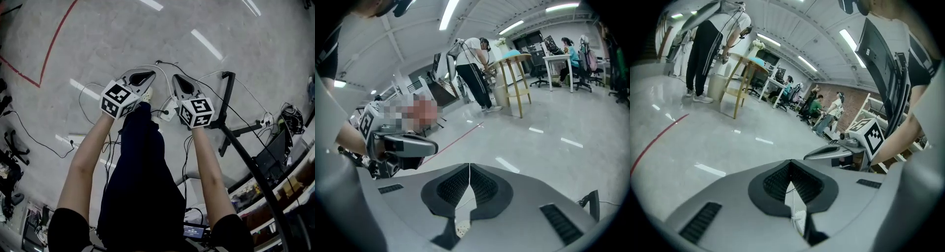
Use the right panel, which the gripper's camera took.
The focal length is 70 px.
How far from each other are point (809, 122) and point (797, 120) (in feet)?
2.232

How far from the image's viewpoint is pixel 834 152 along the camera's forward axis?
0.140 metres

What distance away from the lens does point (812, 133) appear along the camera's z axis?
2.237 metres

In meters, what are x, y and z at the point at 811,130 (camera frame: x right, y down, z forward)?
(0.804, 0.216, 2.508)

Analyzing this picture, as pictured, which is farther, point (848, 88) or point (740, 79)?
point (740, 79)

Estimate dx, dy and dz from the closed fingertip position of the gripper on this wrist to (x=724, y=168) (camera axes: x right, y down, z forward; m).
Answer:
(-0.421, 0.238, 0.243)

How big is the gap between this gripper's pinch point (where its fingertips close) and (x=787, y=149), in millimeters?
848

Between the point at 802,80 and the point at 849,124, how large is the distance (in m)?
4.075

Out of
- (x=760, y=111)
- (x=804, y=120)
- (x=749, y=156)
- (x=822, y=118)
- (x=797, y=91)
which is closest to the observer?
(x=749, y=156)

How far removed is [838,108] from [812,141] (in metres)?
1.301

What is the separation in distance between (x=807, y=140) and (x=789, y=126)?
500 mm

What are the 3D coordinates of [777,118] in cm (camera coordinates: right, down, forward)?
(-25.6, -11.6, 166.7)

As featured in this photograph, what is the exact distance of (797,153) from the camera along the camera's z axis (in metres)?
0.953

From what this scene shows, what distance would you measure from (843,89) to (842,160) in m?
4.142

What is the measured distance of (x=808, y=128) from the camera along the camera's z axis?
2.486 m

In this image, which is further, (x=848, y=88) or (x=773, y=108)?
(x=848, y=88)

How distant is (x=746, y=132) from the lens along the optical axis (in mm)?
778

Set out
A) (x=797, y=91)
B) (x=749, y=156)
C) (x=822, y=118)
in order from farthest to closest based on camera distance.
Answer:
1. (x=797, y=91)
2. (x=822, y=118)
3. (x=749, y=156)

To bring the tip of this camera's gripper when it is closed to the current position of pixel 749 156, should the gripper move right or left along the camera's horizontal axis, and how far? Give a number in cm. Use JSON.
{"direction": "left", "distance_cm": 33.0}

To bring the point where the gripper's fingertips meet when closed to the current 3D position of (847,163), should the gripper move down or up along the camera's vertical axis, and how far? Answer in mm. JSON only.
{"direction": "down", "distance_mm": 31}

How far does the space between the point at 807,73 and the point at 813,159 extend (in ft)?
18.809

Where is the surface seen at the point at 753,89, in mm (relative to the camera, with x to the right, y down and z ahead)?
(-1272, -1284, 2463)

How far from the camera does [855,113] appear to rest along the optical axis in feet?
7.193

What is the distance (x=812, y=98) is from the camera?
2671mm

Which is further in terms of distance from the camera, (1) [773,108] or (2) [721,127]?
(1) [773,108]

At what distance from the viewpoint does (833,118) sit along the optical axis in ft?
7.063

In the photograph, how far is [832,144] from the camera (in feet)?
0.631
